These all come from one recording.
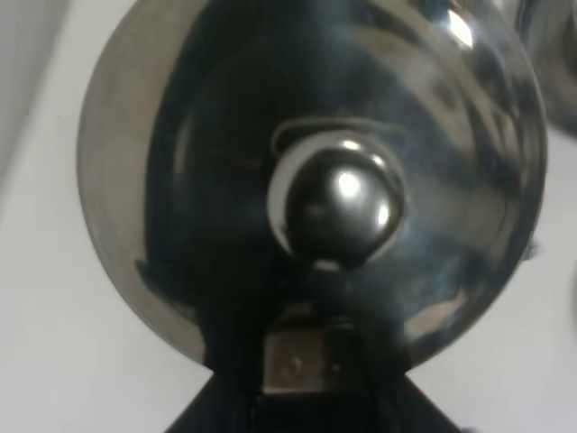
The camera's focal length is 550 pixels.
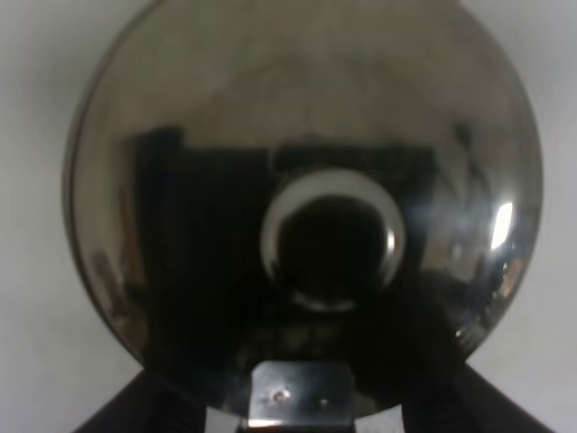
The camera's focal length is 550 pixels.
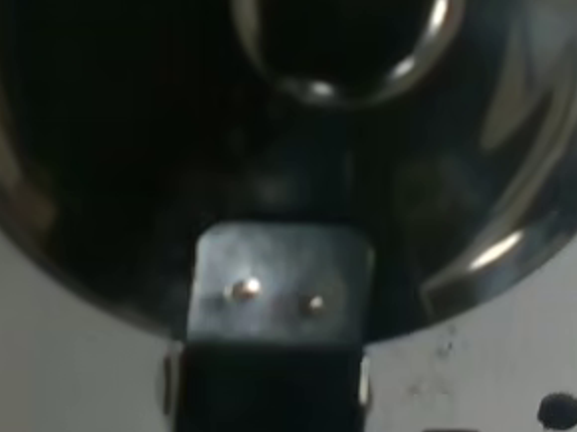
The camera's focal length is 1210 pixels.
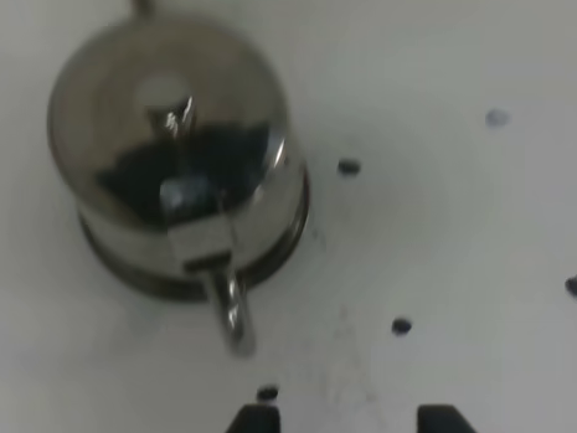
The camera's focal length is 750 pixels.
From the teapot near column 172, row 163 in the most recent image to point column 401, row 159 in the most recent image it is thirteen centimetres.
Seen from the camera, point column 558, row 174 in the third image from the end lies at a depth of nineteen centimetres.
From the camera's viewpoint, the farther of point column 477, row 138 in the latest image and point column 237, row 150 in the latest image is point column 477, row 138 in the latest image.
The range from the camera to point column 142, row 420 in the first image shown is thirty-two centimetres.
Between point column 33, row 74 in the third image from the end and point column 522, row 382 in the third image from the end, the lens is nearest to point column 33, row 74 in the third image from the end.
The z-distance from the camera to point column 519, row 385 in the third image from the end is twenty centimetres.
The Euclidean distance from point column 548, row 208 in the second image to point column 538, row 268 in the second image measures two centimetres.
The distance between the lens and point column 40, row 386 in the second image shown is nineteen centimetres.
